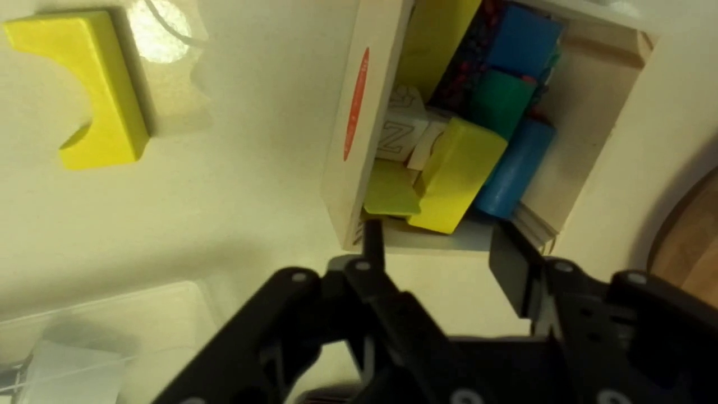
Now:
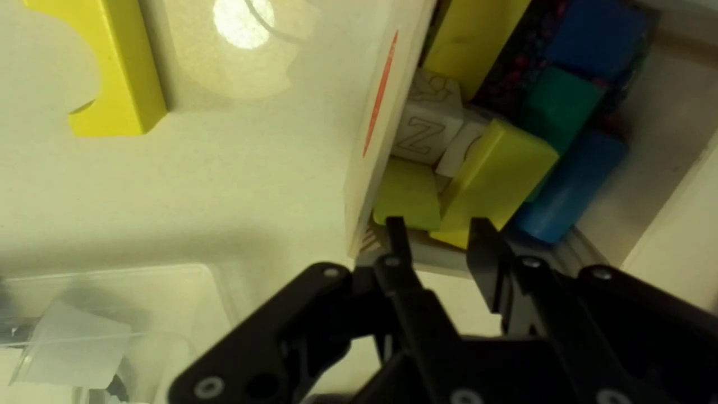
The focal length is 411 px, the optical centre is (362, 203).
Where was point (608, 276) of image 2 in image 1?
on the gripper
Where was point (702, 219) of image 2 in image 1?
[615, 183]
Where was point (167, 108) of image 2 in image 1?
[149, 133]
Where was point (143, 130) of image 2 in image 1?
[136, 157]
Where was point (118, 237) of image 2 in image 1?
[102, 266]
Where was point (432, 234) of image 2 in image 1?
[410, 222]
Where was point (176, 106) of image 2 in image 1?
[158, 131]
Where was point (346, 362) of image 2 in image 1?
[334, 355]
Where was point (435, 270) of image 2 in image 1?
[417, 251]
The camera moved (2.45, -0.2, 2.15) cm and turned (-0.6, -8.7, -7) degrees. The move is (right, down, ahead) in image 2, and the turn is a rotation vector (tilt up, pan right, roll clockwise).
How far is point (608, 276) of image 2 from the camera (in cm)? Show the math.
Match in image 1: it moves with the camera, so can't triangulate
Estimated depth ≈ 11.7 cm
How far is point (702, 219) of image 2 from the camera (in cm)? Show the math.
Match in image 1: (615, 183)
Lens distortion: small
Corrected for the turn = (615, 183) rotated by (0.6, 8.7, 7) degrees = (712, 215)
Shift in x = 712 - 702 = 10 px
Pixels from centre = 712 - 362 = 350 px
Depth = (focal length × move right - pixels from centre × move ahead) / shift = (411 × 2.45 - 350 × 2.15) / 10 = (1006.95 - 752.5) / 10 = 254.45 / 10 = 25.4 cm
